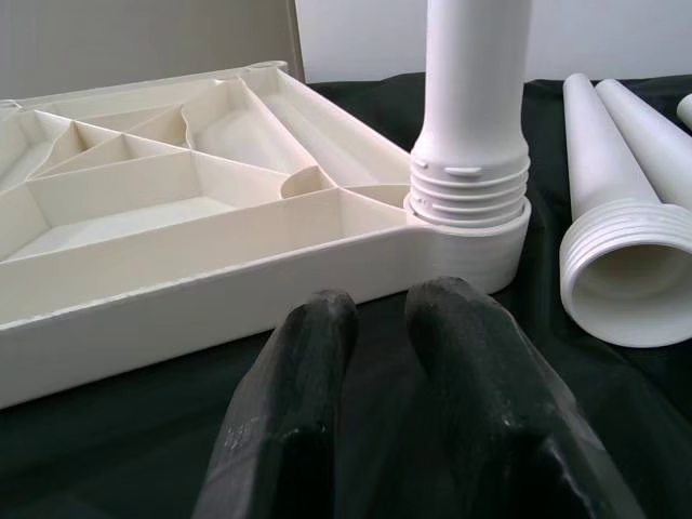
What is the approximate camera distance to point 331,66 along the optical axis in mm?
548

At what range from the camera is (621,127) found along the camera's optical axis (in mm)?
280

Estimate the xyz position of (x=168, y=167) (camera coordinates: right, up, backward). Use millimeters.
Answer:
(-101, 49, -248)

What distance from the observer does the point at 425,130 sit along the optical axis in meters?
0.157

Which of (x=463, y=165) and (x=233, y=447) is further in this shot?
(x=463, y=165)

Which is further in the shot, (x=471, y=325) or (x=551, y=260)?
(x=551, y=260)

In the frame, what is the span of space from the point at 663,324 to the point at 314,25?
516 mm

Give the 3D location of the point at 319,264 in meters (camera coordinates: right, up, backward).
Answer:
(-0.010, -0.004, -0.154)

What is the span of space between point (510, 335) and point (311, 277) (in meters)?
0.094

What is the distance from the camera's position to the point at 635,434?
0.117 meters

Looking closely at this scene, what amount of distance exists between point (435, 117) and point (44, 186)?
0.674 ft

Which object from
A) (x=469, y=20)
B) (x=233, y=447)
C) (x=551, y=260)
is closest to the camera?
(x=233, y=447)

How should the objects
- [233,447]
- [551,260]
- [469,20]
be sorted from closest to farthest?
[233,447]
[469,20]
[551,260]

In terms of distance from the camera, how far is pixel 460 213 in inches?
6.12

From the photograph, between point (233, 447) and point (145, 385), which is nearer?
point (233, 447)

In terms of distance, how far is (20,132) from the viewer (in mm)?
338

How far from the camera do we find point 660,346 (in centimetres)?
14.2

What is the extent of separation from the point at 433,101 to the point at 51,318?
0.462 feet

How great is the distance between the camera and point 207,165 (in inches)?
9.67

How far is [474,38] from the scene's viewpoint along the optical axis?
130 mm

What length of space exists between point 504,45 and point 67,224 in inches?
9.12

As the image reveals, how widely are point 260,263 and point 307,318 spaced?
0.237ft

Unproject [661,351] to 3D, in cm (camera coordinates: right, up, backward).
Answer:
(10.2, -3.2, -14.1)
